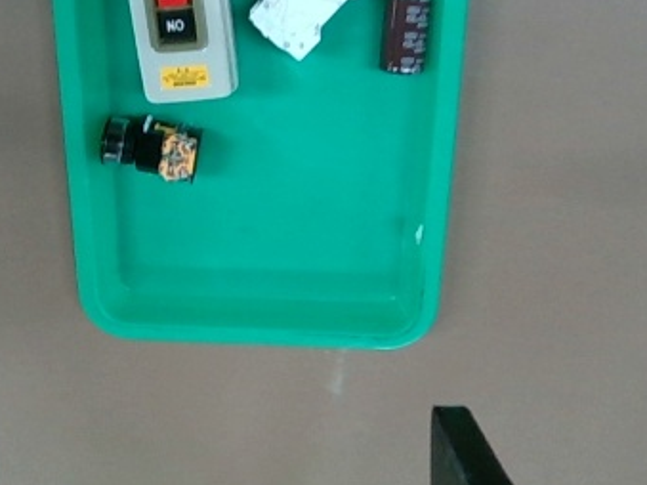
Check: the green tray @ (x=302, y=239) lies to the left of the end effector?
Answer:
No
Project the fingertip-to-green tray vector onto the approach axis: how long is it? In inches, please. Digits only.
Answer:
15.2
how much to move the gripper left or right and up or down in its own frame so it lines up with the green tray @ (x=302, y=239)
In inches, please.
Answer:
right: 1.5, down: 1.7
